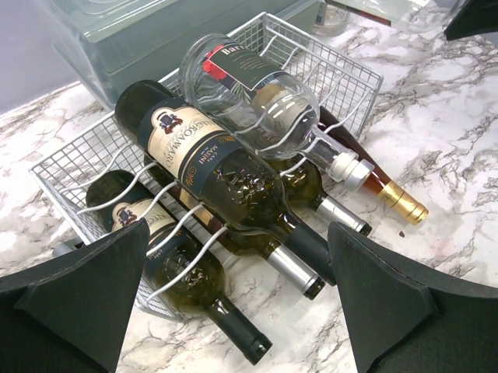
### Please say if the dark bottle located at [211, 163] is on the left or right of the tool. Return JSON.
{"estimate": "left"}

### If I'm looking through this camera, how far away is the dark bottle located at [211, 163] in mm? Return JSON.
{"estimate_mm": 284}

